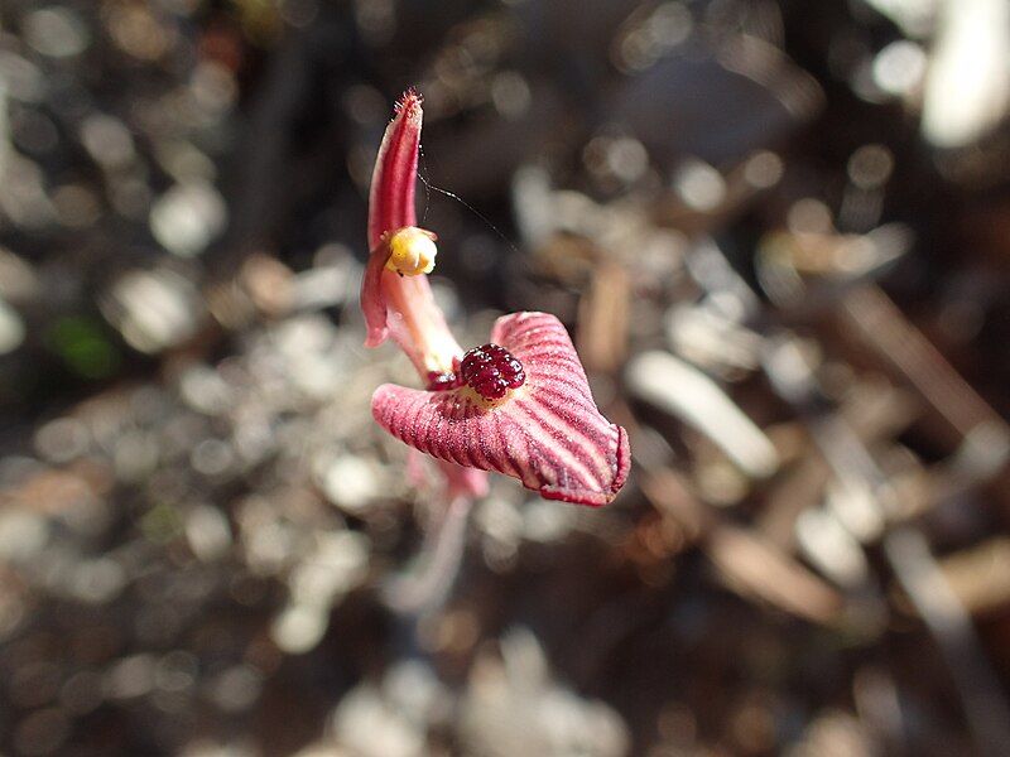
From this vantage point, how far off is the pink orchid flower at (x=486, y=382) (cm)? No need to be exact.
7 centimetres from the camera.

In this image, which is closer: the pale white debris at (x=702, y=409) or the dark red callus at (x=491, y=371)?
The dark red callus is in front.

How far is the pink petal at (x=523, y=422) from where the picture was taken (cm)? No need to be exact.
Close to 6 centimetres.

